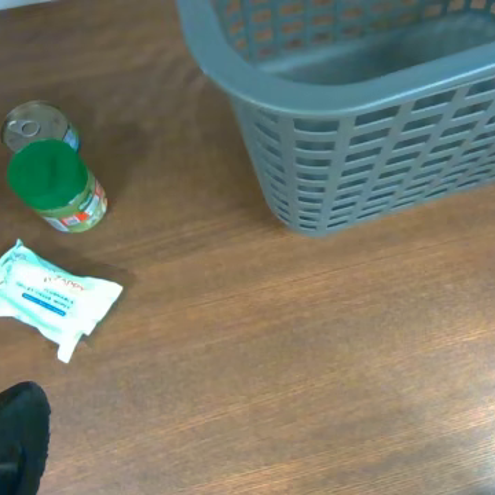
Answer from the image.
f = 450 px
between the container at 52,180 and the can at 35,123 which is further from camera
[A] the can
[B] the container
A
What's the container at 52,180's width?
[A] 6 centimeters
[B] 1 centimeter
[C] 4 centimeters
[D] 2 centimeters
A
